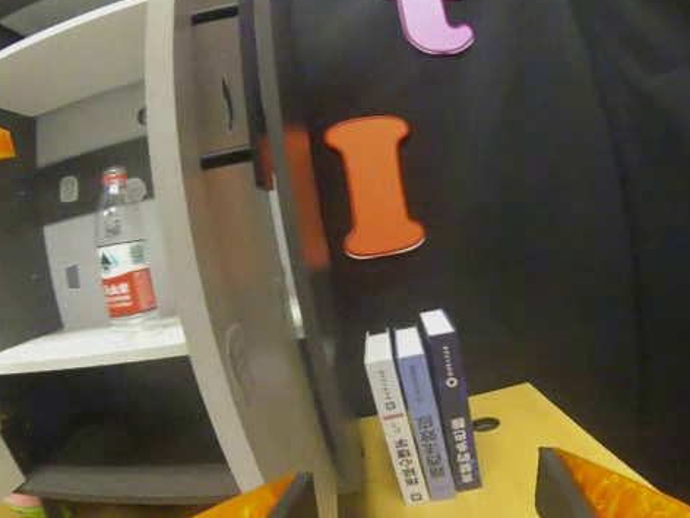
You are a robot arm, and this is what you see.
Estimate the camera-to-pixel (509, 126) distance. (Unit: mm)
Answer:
893 millimeters
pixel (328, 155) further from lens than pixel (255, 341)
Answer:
yep
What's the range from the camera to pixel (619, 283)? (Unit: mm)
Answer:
929 millimeters
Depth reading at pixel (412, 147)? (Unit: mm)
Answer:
887 millimeters
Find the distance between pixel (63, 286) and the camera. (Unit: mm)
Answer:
808 millimeters
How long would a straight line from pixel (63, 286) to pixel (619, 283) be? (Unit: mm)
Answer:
1190 millimeters
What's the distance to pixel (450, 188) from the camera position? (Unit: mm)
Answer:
897 millimeters
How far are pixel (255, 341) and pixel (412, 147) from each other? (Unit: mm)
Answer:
686 millimeters
